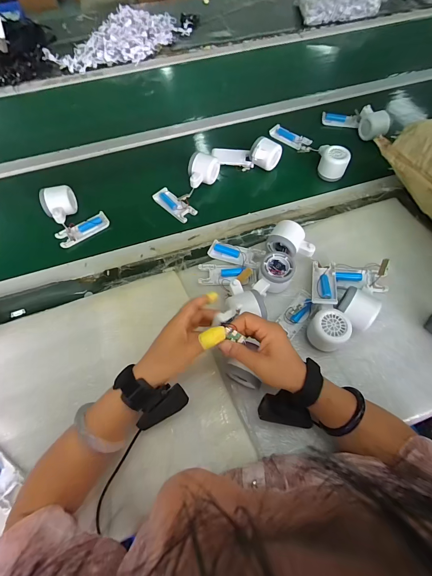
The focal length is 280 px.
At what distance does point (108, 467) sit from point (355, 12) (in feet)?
4.666

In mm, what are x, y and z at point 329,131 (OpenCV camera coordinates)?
(290, -399, 724)

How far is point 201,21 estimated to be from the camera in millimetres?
990

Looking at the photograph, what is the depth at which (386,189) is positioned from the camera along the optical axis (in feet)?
2.031

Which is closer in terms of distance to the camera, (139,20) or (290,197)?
(290,197)

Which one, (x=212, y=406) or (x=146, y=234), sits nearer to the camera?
(x=212, y=406)

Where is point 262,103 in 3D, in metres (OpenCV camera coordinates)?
(0.125, -0.491, 0.758)

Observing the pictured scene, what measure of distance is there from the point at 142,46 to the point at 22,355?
37.69 inches

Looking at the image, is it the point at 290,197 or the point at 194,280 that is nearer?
the point at 194,280

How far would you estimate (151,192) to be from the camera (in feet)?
2.063

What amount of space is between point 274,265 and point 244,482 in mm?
316

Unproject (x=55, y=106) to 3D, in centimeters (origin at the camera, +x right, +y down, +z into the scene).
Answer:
(-45.2, -51.2, 80.1)

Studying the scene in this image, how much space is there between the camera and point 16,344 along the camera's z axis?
478mm

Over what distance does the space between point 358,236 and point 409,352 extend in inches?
8.87

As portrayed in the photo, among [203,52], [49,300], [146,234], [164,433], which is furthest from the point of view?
[203,52]

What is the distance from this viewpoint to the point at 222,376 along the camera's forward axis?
44.9 centimetres

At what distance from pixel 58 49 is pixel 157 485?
1254 millimetres

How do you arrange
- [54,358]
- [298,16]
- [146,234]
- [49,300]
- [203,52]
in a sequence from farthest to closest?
[298,16], [203,52], [146,234], [49,300], [54,358]

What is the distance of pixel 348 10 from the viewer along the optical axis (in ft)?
3.100

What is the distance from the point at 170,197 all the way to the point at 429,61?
50.56 inches

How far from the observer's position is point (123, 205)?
61.5cm

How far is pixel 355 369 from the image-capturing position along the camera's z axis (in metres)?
0.457

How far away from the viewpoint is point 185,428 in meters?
0.416
